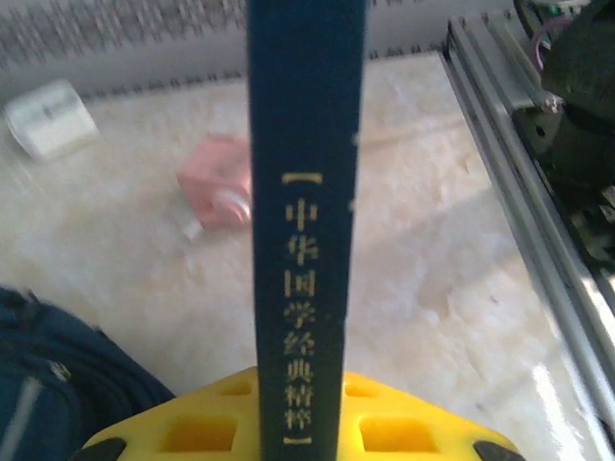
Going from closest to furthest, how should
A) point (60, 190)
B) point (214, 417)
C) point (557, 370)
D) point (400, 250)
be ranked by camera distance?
point (214, 417) < point (557, 370) < point (400, 250) < point (60, 190)

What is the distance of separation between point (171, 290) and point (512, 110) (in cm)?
38.7

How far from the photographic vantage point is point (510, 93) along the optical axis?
1.661 feet

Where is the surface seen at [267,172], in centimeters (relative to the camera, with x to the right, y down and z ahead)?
(-0.4, -0.6, 4.4)

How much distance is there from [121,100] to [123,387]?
44.8 centimetres

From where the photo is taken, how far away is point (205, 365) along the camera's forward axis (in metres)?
0.34

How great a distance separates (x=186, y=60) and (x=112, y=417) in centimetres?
53.2

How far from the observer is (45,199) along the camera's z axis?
0.50 metres

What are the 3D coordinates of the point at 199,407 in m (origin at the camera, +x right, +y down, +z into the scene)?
(-0.017, 0.028, 0.072)

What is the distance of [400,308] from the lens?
35.2 cm

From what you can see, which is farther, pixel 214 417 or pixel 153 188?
pixel 153 188

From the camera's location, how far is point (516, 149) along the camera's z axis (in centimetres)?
44.7

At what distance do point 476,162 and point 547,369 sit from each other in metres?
0.21

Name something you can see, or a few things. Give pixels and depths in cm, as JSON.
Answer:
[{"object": "student bag", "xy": [11, 408], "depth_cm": 26.6}]

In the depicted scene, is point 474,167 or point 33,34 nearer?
point 474,167

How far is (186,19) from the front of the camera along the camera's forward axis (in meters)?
0.61

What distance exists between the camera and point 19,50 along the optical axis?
642mm

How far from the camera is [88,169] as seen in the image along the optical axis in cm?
52.2
